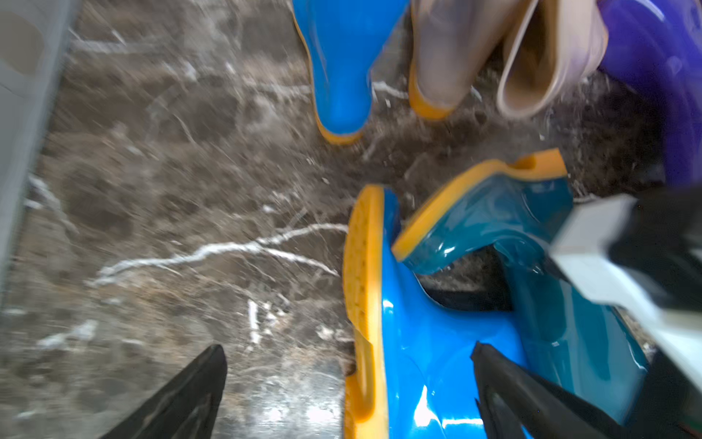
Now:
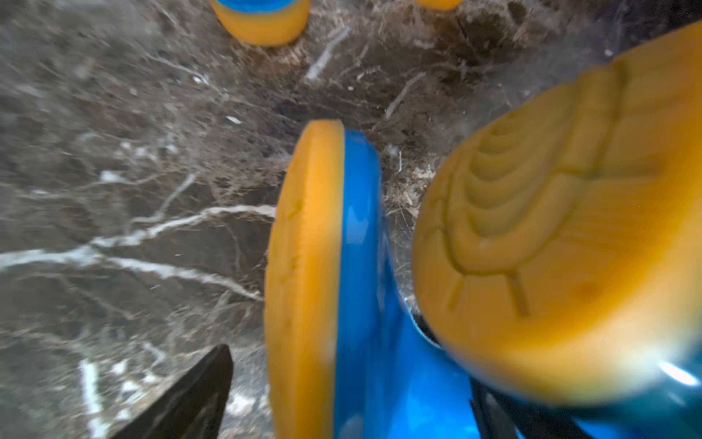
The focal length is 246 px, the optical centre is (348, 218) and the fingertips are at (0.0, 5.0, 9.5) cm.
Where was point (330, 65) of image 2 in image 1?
[374, 151]
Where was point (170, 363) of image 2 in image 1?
[291, 305]
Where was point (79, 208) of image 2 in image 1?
[252, 223]
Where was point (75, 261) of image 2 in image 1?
[250, 249]
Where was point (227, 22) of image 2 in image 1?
[324, 133]
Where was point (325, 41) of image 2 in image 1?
[372, 139]
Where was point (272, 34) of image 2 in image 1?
[345, 137]
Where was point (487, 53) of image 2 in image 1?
[463, 141]
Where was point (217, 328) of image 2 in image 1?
[314, 288]
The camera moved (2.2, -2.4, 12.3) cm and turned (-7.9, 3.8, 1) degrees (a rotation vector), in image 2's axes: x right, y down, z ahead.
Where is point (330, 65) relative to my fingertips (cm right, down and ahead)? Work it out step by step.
Same point in image 1: (374, 151)
Lens distortion: small
Corrected for the turn = (374, 151) rotated by (7.9, -3.8, -1) degrees = (357, 113)
Parallax in y = 113 - 65 = 48 px
Pixels from centre = 113 - 218 = -105 px
Depth = (focal length · move down - pixels from centre · move ahead) / parallax = (246 · (-2.4) - (-105) · 12.3) / 48 = (-590.4 - (-1291.5)) / 48 = 701.1 / 48 = 14.6 cm
Right of the camera ≈ -1.1 cm
Down from the camera ≈ -8.5 cm
From the fingertips = (right, down, depth) - fingertips = (-1.1, -8.5, 14.6) - (0.0, 5.0, 9.5) = (-1.1, -13.5, 5.1) cm
Would the fingertips close on that exact spot? no
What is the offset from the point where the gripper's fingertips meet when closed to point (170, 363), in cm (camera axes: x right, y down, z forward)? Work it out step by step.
Same point in image 1: (291, 305)
Lens distortion: small
Corrected for the turn = (291, 305) rotated by (7.9, -3.8, -1) degrees = (277, 271)
Parallax in x = 277 - 170 = 107 px
Pixels from centre = 277 - 348 = -71 px
Depth = (focal length · move right - pixels from centre · move ahead) / parallax = (246 · 2.2 - (-71) · 12.3) / 107 = (541.2 - (-873.3)) / 107 = 1414.5 / 107 = 13.2 cm
Right of the camera ≈ -9.6 cm
Down from the camera ≈ 7.3 cm
From the fingertips = (right, down, depth) - fingertips = (-9.6, 7.3, 13.2) - (0.0, 5.0, 9.5) = (-9.6, 2.3, 3.7) cm
Would the fingertips close on that exact spot? no
